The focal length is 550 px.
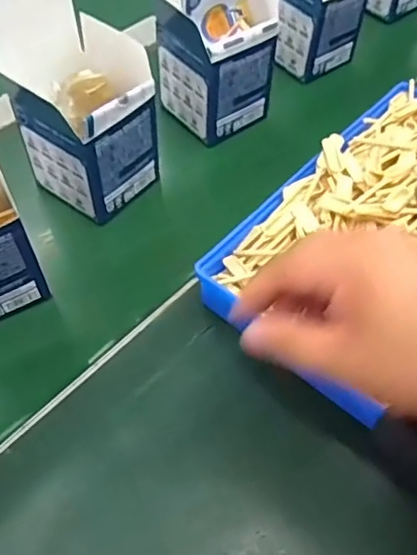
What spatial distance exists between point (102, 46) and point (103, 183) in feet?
0.362

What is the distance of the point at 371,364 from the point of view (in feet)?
0.818

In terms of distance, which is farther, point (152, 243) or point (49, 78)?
point (152, 243)

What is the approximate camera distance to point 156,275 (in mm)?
635

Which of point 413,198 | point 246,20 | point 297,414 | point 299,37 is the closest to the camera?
point 297,414

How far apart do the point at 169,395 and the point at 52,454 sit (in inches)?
3.49

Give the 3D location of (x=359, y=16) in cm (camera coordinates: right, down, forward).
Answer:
(16.4, -28.0, 61.1)

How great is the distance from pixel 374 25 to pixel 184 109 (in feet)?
1.069

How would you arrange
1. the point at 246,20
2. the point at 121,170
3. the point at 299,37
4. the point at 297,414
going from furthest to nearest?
the point at 299,37 → the point at 246,20 → the point at 121,170 → the point at 297,414

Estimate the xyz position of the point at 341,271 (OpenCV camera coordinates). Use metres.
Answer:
(0.063, -0.003, 0.257)

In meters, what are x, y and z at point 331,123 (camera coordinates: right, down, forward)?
(0.158, -0.196, 0.716)

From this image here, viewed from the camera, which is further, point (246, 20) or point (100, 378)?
point (246, 20)

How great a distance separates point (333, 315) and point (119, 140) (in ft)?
0.875

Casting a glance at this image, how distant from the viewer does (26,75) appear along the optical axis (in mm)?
437

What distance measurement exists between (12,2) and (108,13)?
0.263m

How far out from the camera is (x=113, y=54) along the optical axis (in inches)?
18.52

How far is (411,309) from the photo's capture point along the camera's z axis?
244 millimetres

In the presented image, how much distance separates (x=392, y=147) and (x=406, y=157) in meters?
0.020

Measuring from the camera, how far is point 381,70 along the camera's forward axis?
0.736 m

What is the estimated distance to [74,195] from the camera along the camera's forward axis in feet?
1.612

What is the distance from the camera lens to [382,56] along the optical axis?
0.732 metres

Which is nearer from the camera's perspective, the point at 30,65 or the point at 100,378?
the point at 100,378

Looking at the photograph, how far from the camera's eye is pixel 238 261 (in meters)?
0.434
